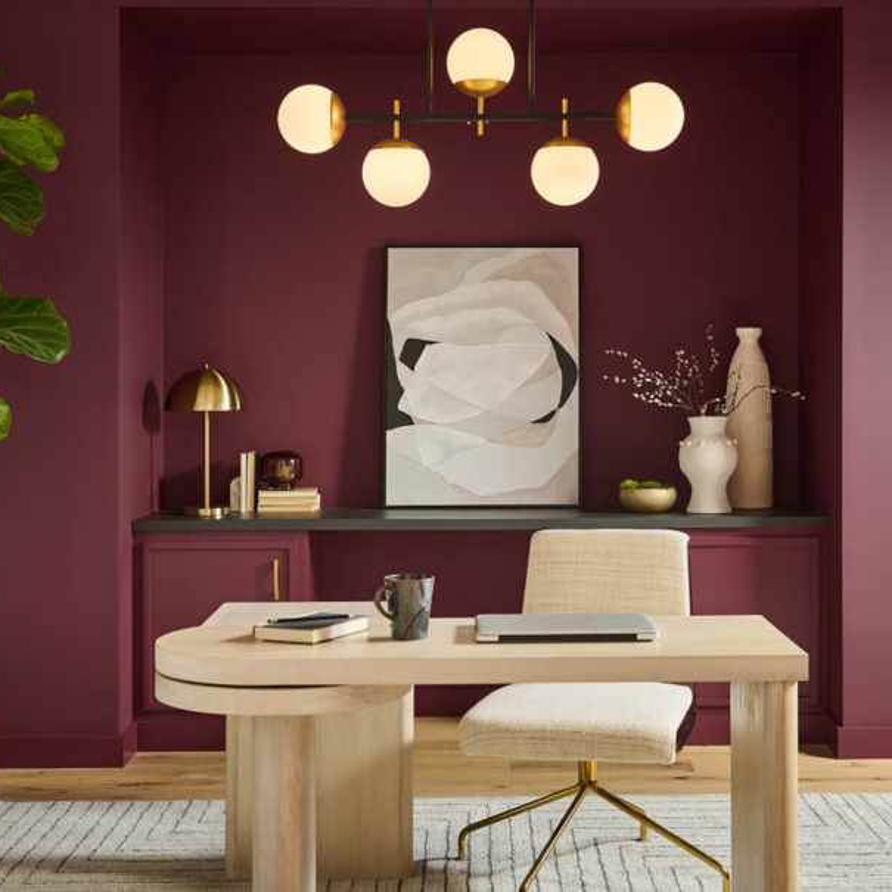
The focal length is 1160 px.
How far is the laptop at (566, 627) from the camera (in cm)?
240.2
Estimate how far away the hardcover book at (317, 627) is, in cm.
238.7
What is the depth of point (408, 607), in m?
2.41
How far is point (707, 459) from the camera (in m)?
4.29
